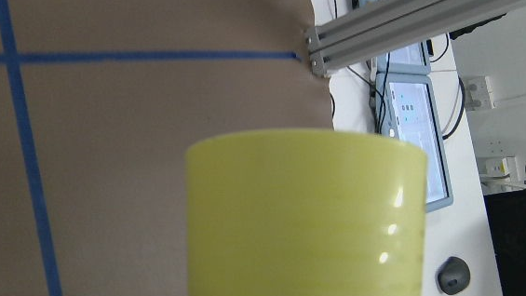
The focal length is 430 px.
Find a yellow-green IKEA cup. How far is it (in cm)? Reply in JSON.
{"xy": [307, 218], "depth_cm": 10.5}
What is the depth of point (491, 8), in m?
0.43
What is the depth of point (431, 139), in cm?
94.6
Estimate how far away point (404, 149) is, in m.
0.12
